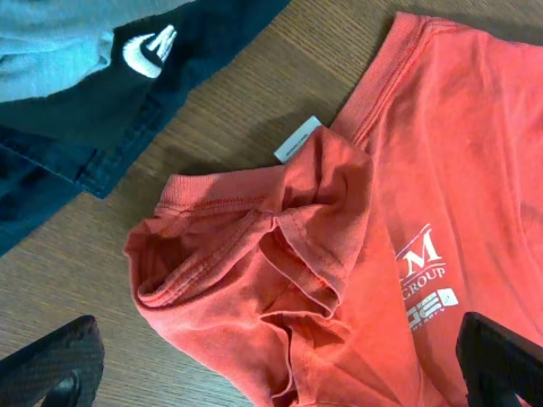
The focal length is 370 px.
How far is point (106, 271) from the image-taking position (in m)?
0.20

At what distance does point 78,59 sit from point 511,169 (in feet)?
0.90

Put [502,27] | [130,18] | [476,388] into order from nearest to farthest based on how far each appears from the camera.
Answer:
[476,388] < [130,18] < [502,27]

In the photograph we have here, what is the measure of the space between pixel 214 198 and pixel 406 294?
153 mm

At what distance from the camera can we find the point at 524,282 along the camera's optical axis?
0.28 meters

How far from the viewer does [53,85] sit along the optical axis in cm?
12.9

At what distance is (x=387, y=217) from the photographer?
0.24 meters

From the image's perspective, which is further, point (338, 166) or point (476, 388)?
point (338, 166)

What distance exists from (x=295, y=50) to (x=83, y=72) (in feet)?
0.39

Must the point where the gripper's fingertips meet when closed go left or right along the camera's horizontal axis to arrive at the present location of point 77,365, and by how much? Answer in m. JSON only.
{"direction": "left", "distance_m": 0.046}

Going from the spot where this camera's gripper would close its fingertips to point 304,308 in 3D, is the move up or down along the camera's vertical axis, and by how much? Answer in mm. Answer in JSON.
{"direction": "down", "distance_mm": 25}

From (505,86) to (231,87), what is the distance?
18.7cm

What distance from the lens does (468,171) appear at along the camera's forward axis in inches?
9.88

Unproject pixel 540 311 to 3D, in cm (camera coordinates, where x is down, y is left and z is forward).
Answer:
(9.0, -22.3, 29.6)

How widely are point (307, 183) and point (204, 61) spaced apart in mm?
82

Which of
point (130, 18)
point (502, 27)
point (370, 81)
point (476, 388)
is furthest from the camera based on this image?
point (502, 27)

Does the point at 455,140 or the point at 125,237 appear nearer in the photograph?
the point at 125,237

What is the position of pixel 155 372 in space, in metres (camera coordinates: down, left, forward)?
(0.099, 0.068, 0.217)

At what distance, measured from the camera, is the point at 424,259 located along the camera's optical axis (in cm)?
25.4

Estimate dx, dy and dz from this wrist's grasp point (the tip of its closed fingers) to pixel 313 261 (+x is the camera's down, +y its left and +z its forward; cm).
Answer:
(-0.4, -2.0, 9.0)

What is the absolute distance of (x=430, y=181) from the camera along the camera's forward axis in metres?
0.24

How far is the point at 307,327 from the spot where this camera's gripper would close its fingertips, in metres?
0.14

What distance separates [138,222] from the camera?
0.20 metres

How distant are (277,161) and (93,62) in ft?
0.36

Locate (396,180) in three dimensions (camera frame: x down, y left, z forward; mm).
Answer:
(-15, -81, 236)

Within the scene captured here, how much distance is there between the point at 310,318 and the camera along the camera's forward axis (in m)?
0.22

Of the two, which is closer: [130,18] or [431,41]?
[130,18]
